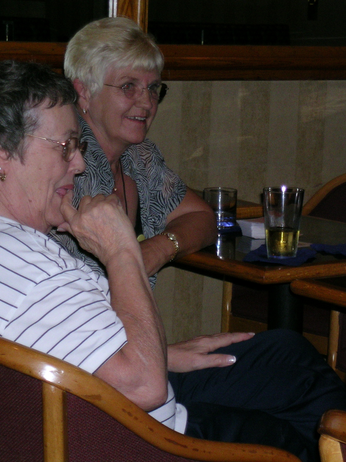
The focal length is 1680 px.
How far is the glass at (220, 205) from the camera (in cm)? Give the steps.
Opposite edges: (220, 187), (220, 228)
Physical size ≈ 10.1 cm
Size in the image = 228 - 187 = 41 px
Depth = focal length * physical size / size in the image = 1680 * 10.1 / 41 = 413.9 cm
